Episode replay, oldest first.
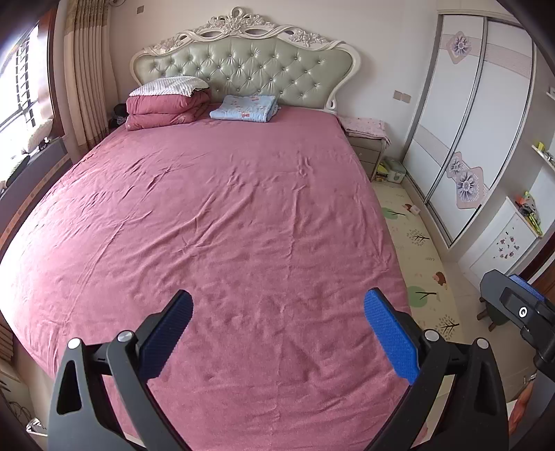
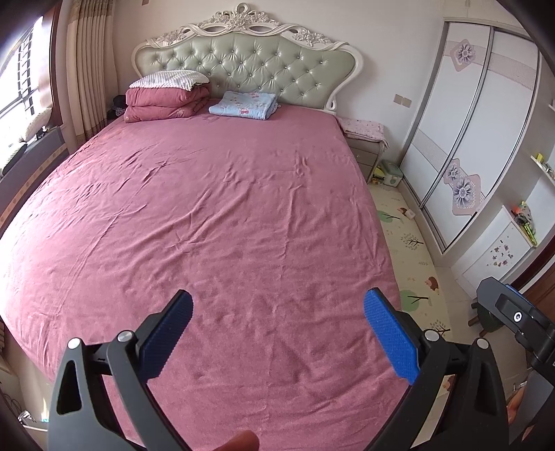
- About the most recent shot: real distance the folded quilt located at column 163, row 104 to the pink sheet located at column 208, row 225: 123.6 cm
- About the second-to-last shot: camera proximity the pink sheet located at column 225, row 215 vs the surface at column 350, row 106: the pink sheet located at column 225, row 215
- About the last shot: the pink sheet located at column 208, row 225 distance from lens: 63.9 cm
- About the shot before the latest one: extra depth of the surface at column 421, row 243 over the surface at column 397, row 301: 89.2 cm
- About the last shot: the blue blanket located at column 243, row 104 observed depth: 140.2 cm
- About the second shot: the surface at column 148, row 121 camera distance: 125.7 cm
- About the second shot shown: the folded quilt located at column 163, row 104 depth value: 118.9 cm
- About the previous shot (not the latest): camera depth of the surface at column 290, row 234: 66.0 cm
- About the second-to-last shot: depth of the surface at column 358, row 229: 70.3 cm
